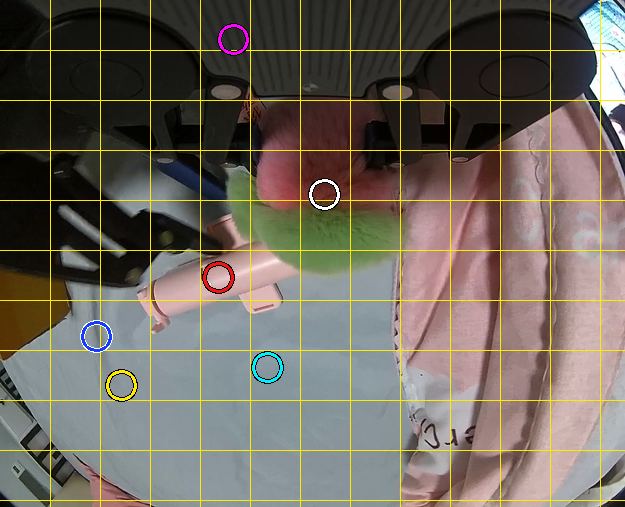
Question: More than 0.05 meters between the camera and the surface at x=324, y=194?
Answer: Yes

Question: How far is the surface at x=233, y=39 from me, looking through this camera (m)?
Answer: 0.044

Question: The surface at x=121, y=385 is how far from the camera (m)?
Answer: 0.262

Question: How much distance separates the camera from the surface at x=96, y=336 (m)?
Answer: 0.242

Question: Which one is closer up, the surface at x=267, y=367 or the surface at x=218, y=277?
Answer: surface at x=218, y=277

